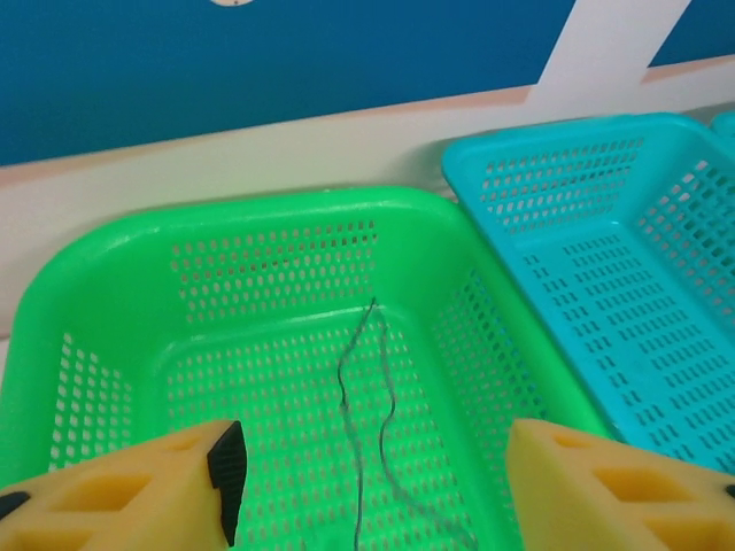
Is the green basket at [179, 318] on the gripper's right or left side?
Left.
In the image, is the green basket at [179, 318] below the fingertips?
No.
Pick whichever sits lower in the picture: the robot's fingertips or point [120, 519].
Point [120, 519].
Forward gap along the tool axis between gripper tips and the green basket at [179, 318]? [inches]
~7.4in.
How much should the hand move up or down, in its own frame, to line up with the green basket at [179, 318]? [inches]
Down 3.3in.
